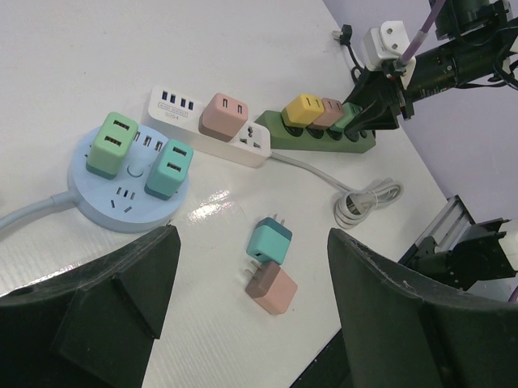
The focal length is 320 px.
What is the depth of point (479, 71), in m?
0.38
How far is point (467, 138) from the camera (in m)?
0.68
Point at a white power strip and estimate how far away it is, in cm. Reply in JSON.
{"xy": [173, 113], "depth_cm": 34.8}
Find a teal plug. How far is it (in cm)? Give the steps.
Location: (270, 240)
Edge pixels: (261, 262), (278, 222)
Span in the image = sqrt((278 - 261)^2 + (262 - 222)^2) = 43 px
Physical span ≈ 5.1 cm
Distance from the camera = focal length * physical span / span in the image = 320 * 5.1 / 43 = 38.0 cm
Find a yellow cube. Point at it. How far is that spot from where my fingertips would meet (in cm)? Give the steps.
Where the fingertips would meet: at (252, 231), depth ≈ 15.0 cm
Yellow cube: at (304, 109), depth ≈ 41.1 cm
Ahead = object depth - fingertip depth = 41.1 - 15.0 = 26.1 cm
Right of the fingertips ≈ 5.9 cm
Down from the fingertips ≈ -13.0 cm
Distance = sqrt(ahead^2 + right^2 + down^2) = sqrt(26.1^2 + 5.9^2 + (-13.0)^2) = 29.7 cm
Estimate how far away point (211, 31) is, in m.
0.48
